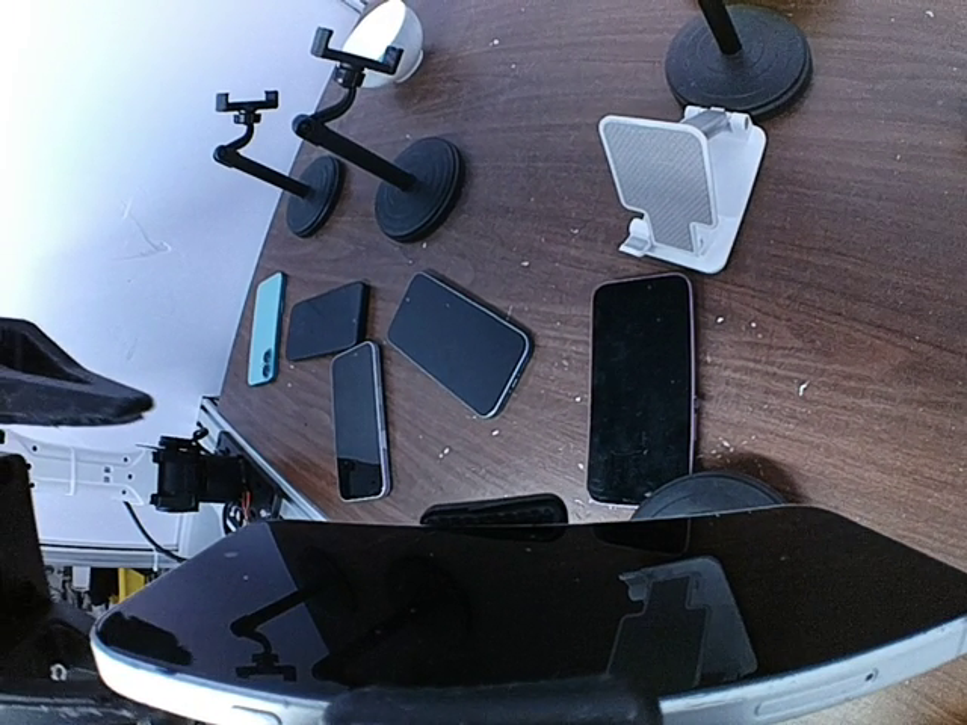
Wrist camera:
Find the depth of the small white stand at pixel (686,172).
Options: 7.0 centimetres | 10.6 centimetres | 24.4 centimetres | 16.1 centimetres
24.4 centimetres
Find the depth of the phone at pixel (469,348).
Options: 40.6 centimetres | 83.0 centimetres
40.6 centimetres
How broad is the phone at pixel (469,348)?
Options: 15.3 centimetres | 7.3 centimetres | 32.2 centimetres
7.3 centimetres
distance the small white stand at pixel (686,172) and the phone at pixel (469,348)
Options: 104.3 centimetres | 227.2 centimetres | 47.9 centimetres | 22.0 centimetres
22.0 centimetres
